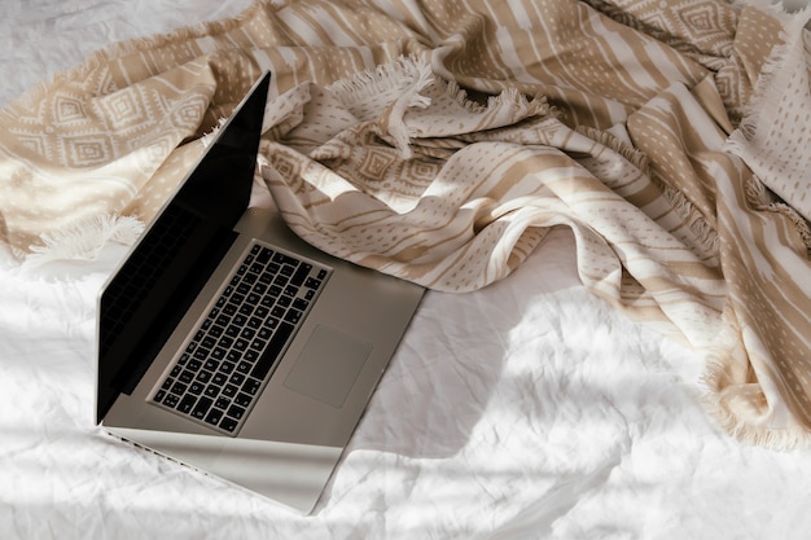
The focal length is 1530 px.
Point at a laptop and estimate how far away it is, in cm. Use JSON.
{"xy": [244, 333], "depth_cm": 168.3}
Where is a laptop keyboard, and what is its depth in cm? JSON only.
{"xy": [241, 338], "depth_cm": 167.7}
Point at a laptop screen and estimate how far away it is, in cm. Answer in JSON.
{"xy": [176, 253], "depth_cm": 162.3}
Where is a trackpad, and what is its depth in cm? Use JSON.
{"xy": [328, 365], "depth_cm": 167.5}
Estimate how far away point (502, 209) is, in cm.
180.2
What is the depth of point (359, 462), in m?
1.615
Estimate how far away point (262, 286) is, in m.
1.724
